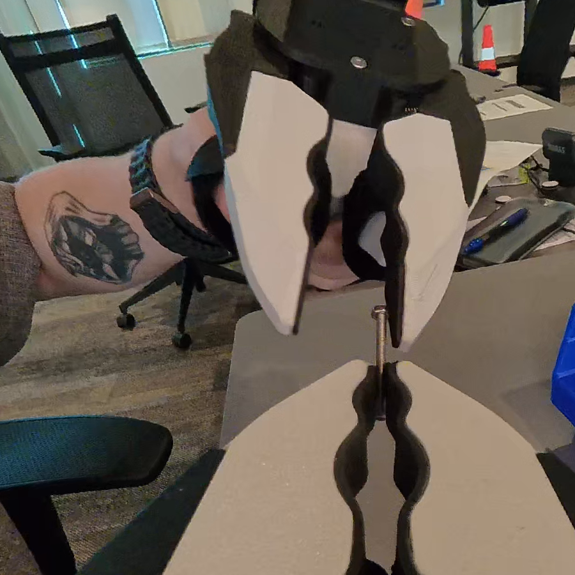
What's the distance to the spot at pixel (514, 188) from the camera position? 888 millimetres
The spot at pixel (73, 440) is further than the spot at pixel (152, 138) by how much? 140 millimetres
farther from camera: the spot at pixel (324, 530) than the spot at pixel (241, 45)? No
i need the depth for the spot at pixel (527, 393) 387 millimetres
Say the depth of the spot at pixel (325, 455). 90 millimetres
